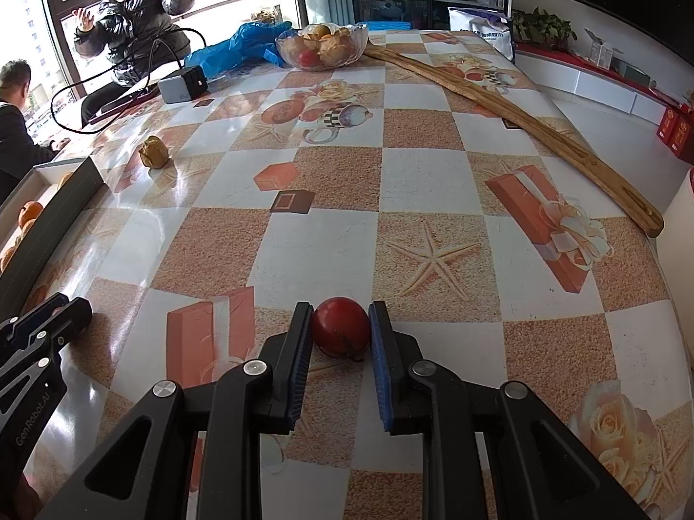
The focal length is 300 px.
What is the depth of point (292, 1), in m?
1.17
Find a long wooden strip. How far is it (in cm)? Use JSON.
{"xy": [571, 151], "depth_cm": 17.9}
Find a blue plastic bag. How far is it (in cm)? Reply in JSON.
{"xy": [254, 39], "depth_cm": 38.9}
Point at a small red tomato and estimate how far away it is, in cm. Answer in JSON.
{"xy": [340, 323], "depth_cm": 10.7}
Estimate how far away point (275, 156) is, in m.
0.22
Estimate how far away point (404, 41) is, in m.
0.43
